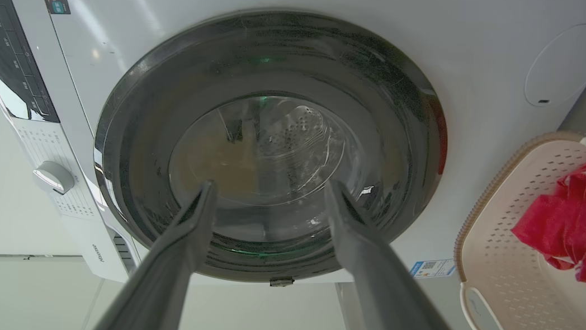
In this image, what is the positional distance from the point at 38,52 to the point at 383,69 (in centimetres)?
41.1

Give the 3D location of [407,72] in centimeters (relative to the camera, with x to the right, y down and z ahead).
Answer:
(12.8, -10.4, 32.5)

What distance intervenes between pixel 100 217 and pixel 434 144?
0.56 m

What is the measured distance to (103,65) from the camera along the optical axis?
317 millimetres

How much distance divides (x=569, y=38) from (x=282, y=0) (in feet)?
1.28

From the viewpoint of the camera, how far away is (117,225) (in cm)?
48.4

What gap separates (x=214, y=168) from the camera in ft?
1.54

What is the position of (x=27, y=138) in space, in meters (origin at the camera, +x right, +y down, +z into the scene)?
(-0.404, -0.041, 0.377)

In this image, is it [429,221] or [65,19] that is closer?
[65,19]

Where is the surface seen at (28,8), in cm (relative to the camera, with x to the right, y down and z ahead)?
(-29.7, -17.8, 27.7)

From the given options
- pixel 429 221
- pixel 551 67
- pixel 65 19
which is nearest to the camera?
pixel 65 19

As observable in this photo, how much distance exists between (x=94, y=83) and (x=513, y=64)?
0.56 meters

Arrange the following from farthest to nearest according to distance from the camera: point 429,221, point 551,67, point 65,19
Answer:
point 429,221, point 551,67, point 65,19

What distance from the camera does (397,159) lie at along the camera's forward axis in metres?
0.42

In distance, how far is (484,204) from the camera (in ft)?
1.57

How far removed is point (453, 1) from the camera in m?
0.34

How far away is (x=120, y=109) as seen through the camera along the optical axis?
1.002 feet

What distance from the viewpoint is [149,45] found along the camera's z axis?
1.010ft

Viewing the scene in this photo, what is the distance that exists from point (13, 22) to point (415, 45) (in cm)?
48.3

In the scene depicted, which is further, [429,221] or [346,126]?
[429,221]

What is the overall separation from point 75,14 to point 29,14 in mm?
58

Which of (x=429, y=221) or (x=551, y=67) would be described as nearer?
(x=551, y=67)

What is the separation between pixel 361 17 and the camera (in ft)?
1.06
